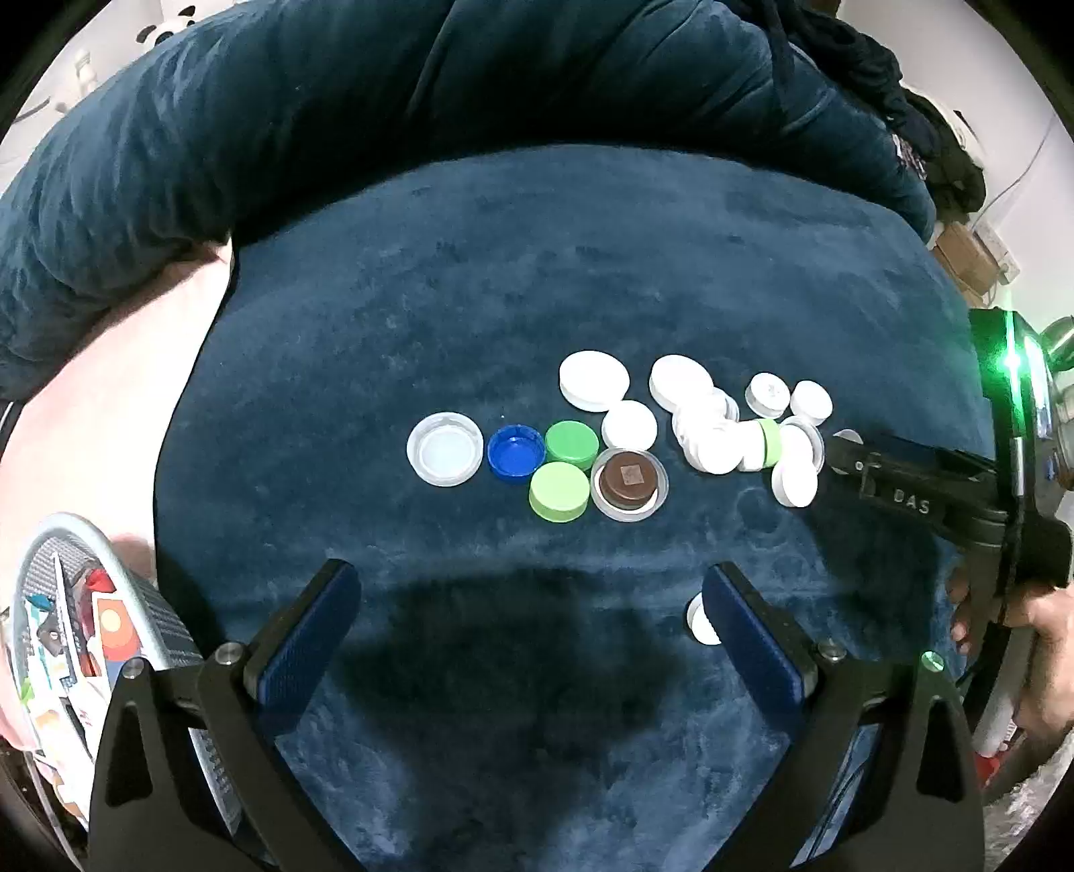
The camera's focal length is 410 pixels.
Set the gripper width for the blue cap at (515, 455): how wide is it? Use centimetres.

3.1 centimetres

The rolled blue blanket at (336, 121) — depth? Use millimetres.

256 millimetres

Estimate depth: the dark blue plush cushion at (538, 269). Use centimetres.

29.7 centimetres

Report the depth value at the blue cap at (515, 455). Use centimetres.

21.3 centimetres

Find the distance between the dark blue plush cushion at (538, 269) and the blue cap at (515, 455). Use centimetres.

16.4 centimetres

